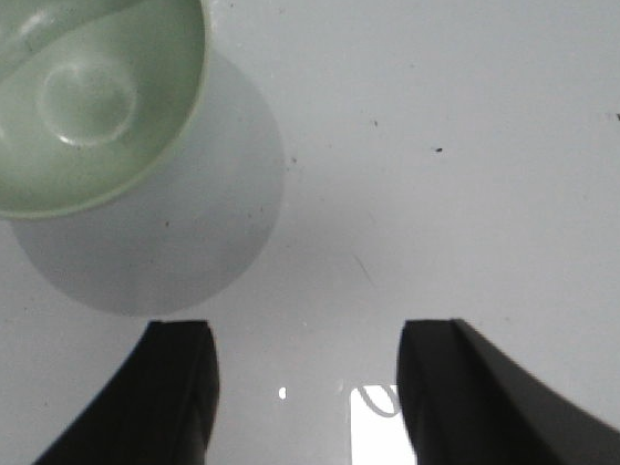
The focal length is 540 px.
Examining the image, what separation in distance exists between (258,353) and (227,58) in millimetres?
147

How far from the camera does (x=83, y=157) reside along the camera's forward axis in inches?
10.48

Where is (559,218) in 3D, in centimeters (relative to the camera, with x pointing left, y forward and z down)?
(-11.9, 26.7, -0.7)

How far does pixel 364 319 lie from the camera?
0.26 m

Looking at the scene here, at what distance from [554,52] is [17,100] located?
26.9 cm

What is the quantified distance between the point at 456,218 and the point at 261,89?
0.378 feet

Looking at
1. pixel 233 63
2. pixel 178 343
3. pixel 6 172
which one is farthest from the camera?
pixel 233 63

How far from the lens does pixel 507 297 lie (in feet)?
0.86

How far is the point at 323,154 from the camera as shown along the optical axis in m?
0.27

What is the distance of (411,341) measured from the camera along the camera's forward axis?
0.10 metres

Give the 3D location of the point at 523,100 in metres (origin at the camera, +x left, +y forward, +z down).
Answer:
(-0.105, 0.272, -0.065)

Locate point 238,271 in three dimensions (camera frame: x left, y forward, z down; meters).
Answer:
(0.035, 0.263, 0.019)

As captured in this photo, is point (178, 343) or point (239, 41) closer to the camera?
point (178, 343)

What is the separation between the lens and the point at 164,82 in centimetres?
26.9

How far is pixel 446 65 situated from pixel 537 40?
0.05 m

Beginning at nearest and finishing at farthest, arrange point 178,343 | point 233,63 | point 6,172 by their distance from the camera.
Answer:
point 178,343 → point 6,172 → point 233,63

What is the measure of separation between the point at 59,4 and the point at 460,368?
27.4 centimetres

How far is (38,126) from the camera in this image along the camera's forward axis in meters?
0.27

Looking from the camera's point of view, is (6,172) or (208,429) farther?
(6,172)

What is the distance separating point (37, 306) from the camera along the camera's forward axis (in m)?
0.26

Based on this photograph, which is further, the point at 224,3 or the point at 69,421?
the point at 224,3

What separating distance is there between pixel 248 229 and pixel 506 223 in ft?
0.41

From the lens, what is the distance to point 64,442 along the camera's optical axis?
0.08m
